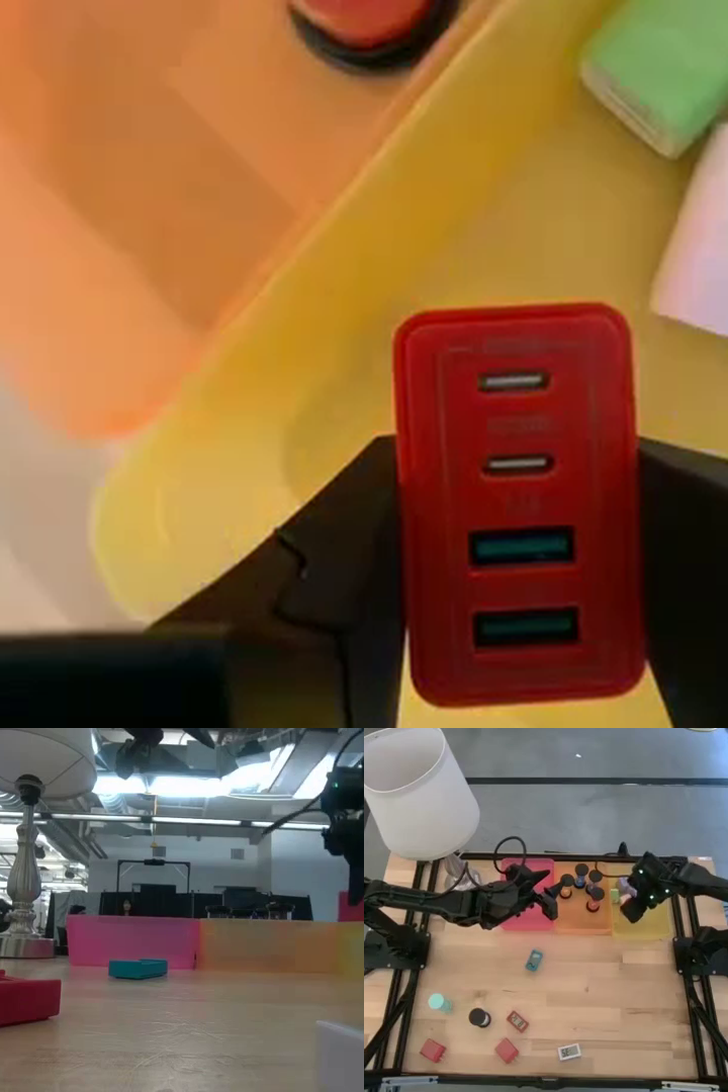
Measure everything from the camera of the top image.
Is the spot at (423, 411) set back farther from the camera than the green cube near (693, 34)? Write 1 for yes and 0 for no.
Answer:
0
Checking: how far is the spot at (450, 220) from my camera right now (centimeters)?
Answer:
~19.4 centimeters
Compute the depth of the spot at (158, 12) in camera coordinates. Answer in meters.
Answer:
~0.221 meters
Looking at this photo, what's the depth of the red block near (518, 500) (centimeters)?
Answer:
~8.8 centimeters
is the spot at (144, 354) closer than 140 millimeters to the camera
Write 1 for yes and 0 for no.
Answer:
0
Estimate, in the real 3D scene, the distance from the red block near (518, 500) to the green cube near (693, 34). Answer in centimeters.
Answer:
~11.4 centimeters
